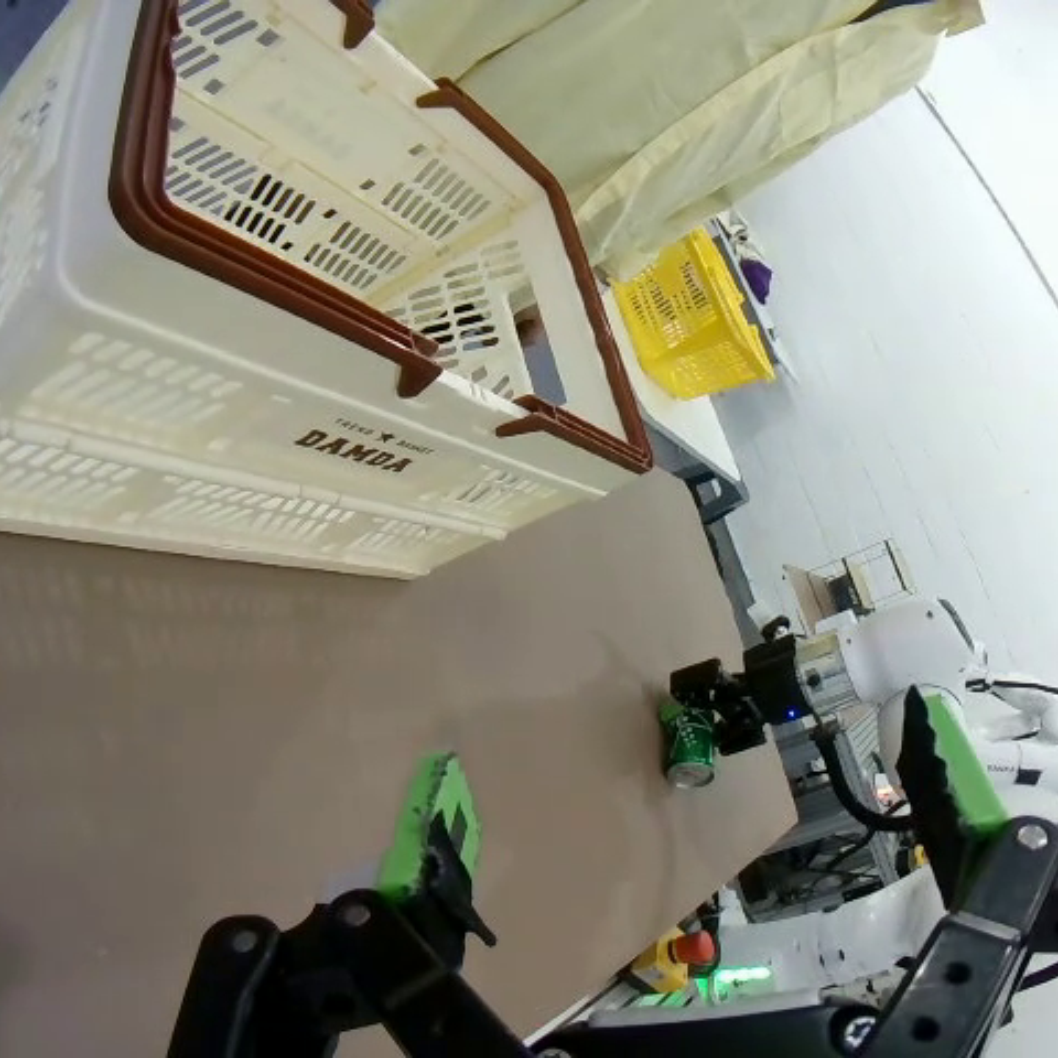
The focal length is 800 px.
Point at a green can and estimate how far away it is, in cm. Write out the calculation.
Position in the image: (688, 728)
Edges: (686, 708), (686, 787)
Apparent size = 787 - 708 = 79 px
Actual size ≈ 8.9 cm
Depth = focal length * actual size / apparent size = 800 * 8.9 / 79 = 90.1 cm
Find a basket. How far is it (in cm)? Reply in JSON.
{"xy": [247, 252], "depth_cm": 21.6}
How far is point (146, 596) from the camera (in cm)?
35.7
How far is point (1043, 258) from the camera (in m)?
3.99
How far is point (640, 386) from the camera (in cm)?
141.7
